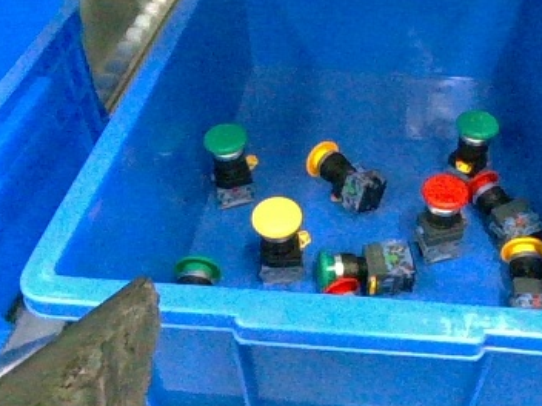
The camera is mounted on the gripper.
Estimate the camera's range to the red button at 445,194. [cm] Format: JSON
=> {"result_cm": 50.2}
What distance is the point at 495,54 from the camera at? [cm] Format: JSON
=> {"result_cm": 67.8}
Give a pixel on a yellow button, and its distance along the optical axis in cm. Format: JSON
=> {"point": [276, 217], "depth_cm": 49.3}
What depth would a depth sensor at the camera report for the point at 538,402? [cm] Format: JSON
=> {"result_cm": 35.7}
